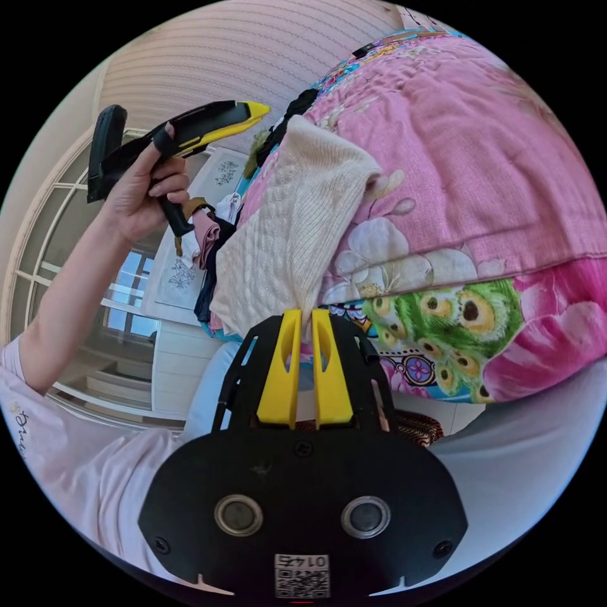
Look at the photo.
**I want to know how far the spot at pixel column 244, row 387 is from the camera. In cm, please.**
From where the picture was taken, the spot at pixel column 244, row 387 is about 6.7cm away.

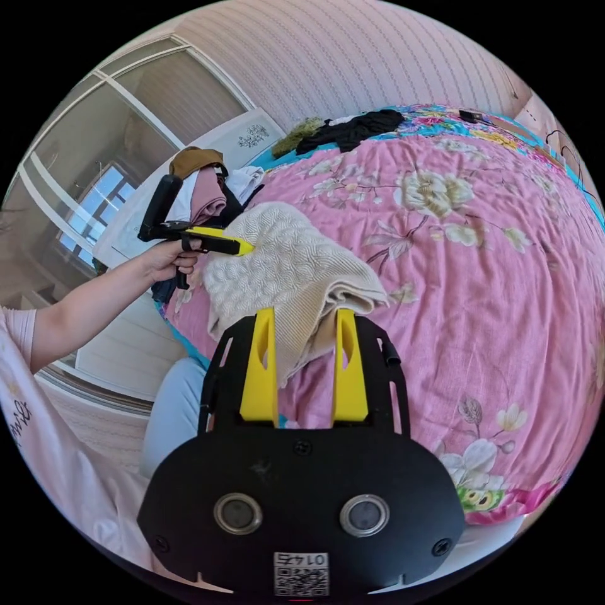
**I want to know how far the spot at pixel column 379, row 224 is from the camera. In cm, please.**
From where the picture was taken, the spot at pixel column 379, row 224 is about 22.6cm away.

